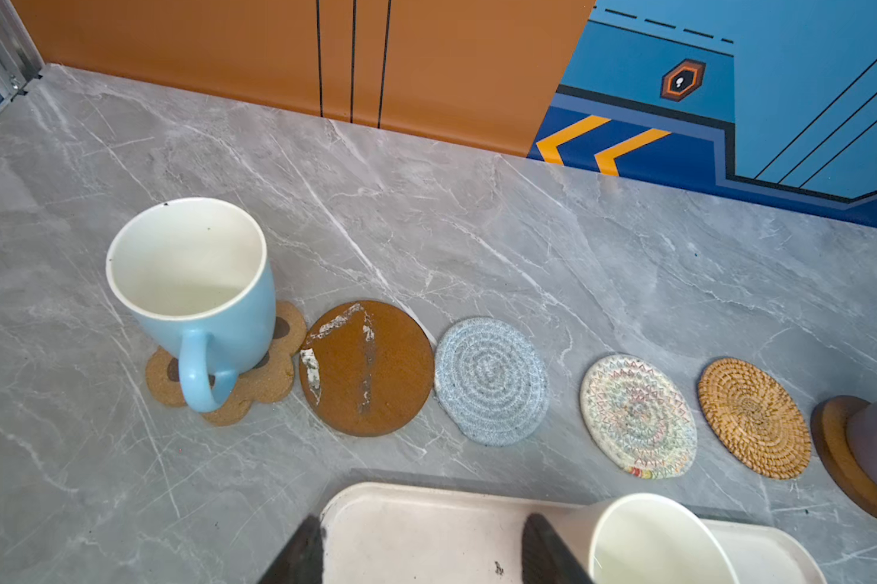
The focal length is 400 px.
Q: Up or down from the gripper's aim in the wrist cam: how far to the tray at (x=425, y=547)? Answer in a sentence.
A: The tray at (x=425, y=547) is 170mm down.
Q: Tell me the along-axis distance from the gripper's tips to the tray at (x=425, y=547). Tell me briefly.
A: About 115mm, forward only.
